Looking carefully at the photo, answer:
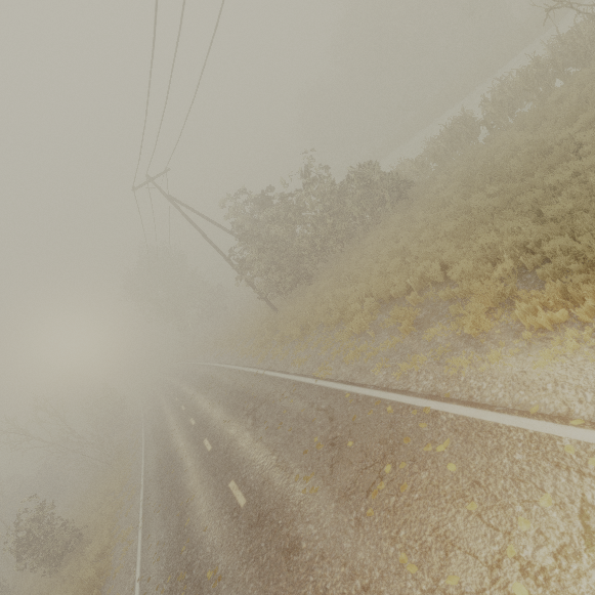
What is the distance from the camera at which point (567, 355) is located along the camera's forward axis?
16.0ft

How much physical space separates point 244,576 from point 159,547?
5.45 metres

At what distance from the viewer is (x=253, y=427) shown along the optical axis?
11.2m

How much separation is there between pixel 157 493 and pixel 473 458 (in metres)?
13.8

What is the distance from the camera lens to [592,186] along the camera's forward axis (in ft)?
23.5

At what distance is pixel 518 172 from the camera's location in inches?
369

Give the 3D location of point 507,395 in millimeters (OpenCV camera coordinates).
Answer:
(3304, 1537, 5171)

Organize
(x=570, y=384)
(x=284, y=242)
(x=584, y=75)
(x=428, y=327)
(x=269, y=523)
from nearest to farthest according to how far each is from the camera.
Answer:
1. (x=570, y=384)
2. (x=269, y=523)
3. (x=428, y=327)
4. (x=584, y=75)
5. (x=284, y=242)

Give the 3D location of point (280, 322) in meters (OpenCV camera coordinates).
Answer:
(-0.94, 1.29, 17.78)

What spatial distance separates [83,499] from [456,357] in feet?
101

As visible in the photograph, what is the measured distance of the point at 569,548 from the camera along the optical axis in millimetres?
3290

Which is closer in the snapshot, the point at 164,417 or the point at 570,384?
the point at 570,384

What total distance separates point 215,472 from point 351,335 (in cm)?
627

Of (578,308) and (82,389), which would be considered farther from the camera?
(82,389)

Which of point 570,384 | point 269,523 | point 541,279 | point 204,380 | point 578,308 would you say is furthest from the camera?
point 204,380

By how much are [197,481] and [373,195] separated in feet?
51.1

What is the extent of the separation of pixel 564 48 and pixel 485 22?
26263mm

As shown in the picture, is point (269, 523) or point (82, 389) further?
point (82, 389)

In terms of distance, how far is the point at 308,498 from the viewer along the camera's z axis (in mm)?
6632

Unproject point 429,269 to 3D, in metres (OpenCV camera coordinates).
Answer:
(3.82, -0.82, 9.39)

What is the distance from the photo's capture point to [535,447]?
4216 mm
